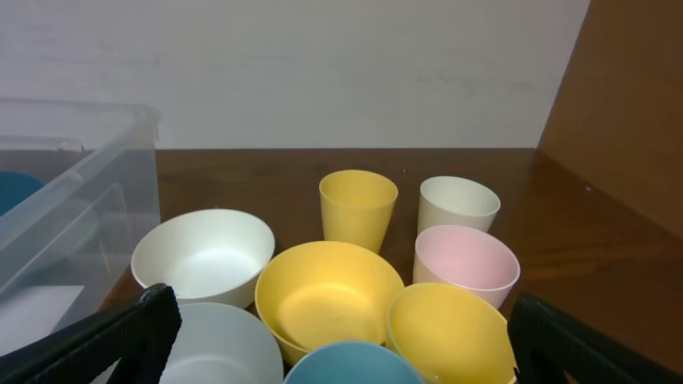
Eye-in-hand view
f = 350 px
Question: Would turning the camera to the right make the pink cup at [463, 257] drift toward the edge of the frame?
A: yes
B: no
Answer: B: no

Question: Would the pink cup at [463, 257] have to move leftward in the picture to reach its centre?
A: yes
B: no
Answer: A: yes

